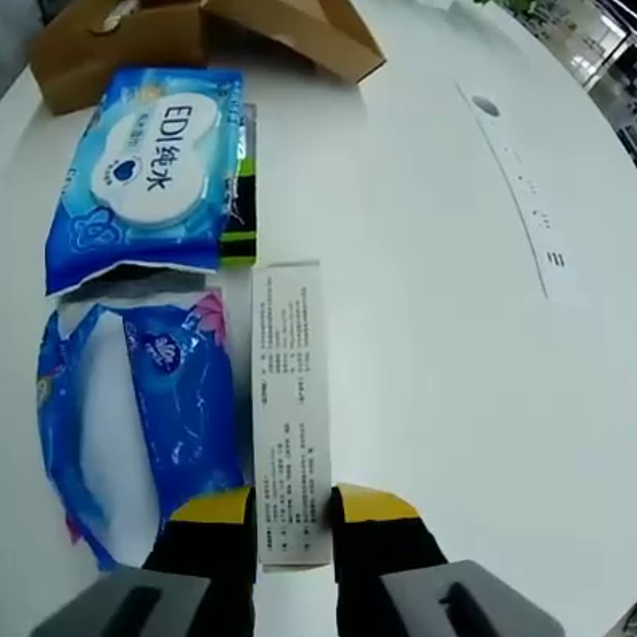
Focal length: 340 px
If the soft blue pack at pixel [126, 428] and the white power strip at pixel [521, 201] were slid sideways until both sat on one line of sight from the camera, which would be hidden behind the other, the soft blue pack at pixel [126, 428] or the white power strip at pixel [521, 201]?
the white power strip

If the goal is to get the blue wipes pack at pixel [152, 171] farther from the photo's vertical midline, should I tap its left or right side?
right

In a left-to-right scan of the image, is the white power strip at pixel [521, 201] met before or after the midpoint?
after

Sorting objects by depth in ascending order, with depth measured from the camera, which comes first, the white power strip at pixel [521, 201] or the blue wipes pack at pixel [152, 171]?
the blue wipes pack

